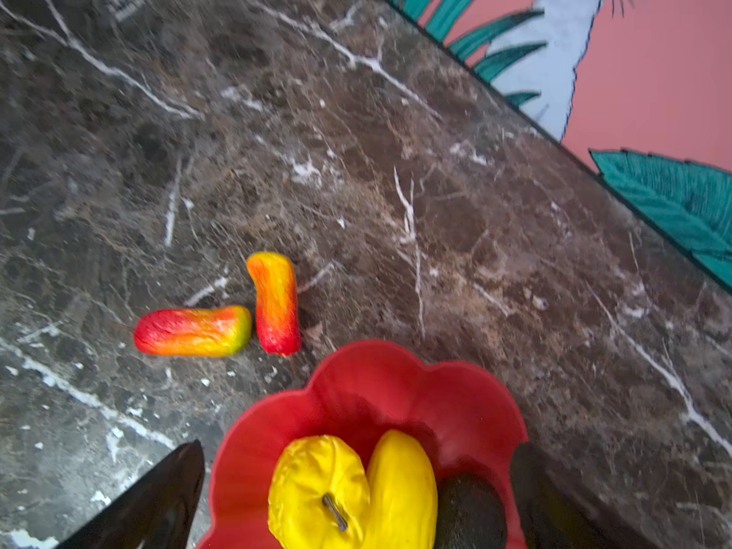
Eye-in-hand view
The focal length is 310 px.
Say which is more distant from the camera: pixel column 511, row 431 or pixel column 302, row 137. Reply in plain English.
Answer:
My answer is pixel column 302, row 137.
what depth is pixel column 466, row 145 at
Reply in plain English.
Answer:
About 358 millimetres from the camera.
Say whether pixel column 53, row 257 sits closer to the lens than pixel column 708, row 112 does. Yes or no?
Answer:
Yes
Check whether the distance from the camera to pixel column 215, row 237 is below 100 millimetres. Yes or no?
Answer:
No
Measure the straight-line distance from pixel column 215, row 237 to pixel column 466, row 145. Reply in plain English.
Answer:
That's roughly 284 millimetres.
